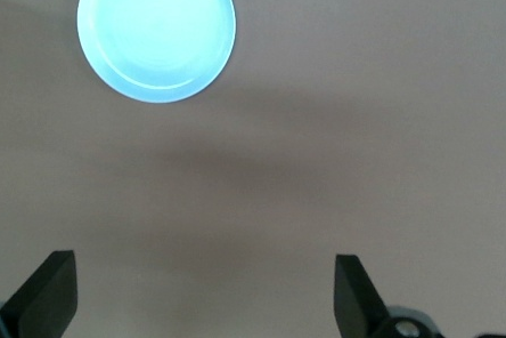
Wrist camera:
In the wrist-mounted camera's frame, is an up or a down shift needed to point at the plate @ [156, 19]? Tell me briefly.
Up, in its own frame.
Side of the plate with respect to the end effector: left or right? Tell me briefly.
Left, judging by the image.
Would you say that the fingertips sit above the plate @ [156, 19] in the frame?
No.
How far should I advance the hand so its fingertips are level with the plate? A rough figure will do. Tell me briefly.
Something like 0.39 metres.
